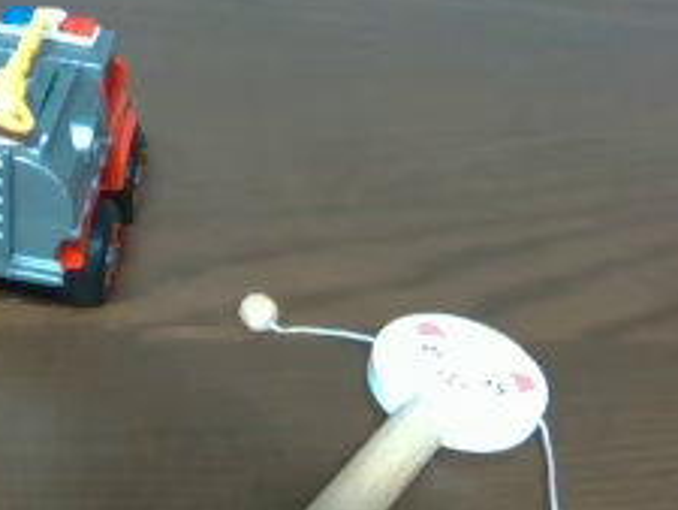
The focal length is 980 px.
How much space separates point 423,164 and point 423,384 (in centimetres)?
13.0

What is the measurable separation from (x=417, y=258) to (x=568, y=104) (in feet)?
0.47

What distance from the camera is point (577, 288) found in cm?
35.5

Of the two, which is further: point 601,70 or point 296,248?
point 601,70

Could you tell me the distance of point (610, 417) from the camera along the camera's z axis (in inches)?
12.19

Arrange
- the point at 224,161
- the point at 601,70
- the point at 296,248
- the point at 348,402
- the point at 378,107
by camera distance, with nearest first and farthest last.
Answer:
the point at 348,402
the point at 296,248
the point at 224,161
the point at 378,107
the point at 601,70

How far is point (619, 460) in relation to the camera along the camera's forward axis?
0.30 metres

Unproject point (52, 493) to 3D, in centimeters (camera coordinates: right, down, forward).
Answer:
(-7.2, 6.1, 24.1)

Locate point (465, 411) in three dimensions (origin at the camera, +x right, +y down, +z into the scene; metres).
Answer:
(0.033, 0.043, 0.283)

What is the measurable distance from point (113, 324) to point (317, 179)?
112mm

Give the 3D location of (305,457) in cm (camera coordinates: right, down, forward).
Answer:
(-1.0, 5.5, 27.0)

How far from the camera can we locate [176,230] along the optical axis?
333 millimetres

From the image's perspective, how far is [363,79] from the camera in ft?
1.45

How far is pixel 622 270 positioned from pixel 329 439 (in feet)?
0.46

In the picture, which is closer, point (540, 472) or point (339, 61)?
point (540, 472)

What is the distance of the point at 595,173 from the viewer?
0.41 meters

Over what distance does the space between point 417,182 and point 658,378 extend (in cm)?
10.9

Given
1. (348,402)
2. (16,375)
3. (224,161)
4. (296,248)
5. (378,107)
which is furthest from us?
(378,107)

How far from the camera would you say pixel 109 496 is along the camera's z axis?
0.24 meters

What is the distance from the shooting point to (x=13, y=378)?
266 mm

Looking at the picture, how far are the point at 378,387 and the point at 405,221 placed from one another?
9.1cm

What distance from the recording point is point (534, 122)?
0.44 m

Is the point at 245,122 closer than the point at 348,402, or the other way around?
the point at 348,402
